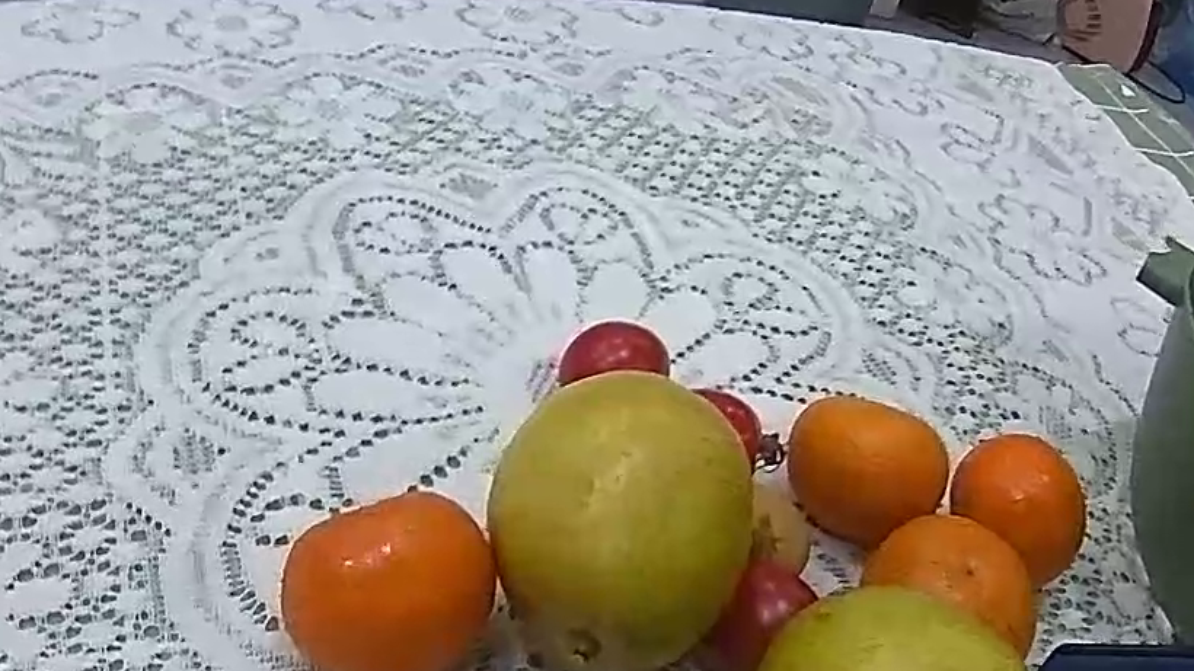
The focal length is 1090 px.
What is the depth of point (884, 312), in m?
0.381
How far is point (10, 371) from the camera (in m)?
0.289
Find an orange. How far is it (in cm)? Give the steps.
Position in the image: (389, 588)
Endpoints: (287, 631), (494, 567)
Size in pixels = √((494 − 287)² + (631 − 567)²) = 217 px
True size ≈ 4.5 cm
Distance from the camera = focal length × true size / size in pixels = 1090 × 4.5 / 217 = 22.6 cm
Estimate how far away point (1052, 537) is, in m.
0.272
